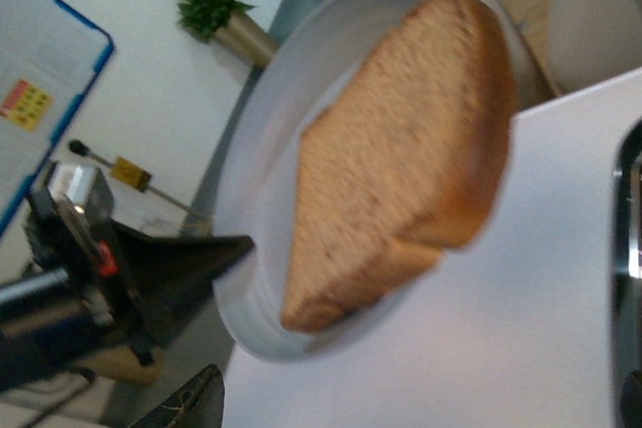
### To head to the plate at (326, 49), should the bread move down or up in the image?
Up.

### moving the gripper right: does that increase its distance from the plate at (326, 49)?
Yes.

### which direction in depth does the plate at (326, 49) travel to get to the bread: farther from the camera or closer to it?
Closer.

